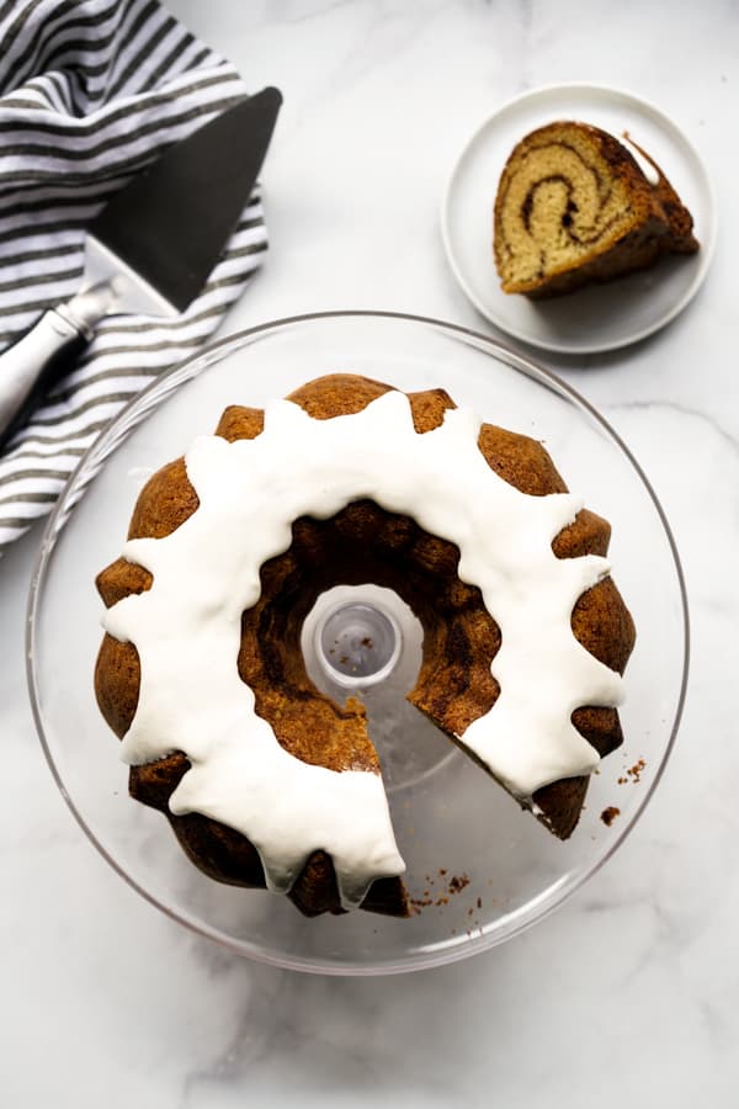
> Which one is farther, camera-wise: the white round plate @ x=596, y=301 or pixel x=129, y=652? Answer in a sentence.
Given the white round plate @ x=596, y=301 and pixel x=129, y=652, the farther one from the lens is the white round plate @ x=596, y=301.
> Determine the distance from the white icing glaze @ x=229, y=587 to the bundt cake @ x=320, y=537. A rough figure will do. Answer in a sentence.
In the real scene, the white icing glaze @ x=229, y=587 and the bundt cake @ x=320, y=537 are separated by 5 cm, point to point.
> Let me know the depth of the cake slice. A rough figure will do. Answer in a sentence.
The cake slice sits 92 cm from the camera.
> Checking: how far is the glass cake stand from my camera right now? A rough figure will do. Answer in a sentence.
From the lens, the glass cake stand is about 90 cm away.
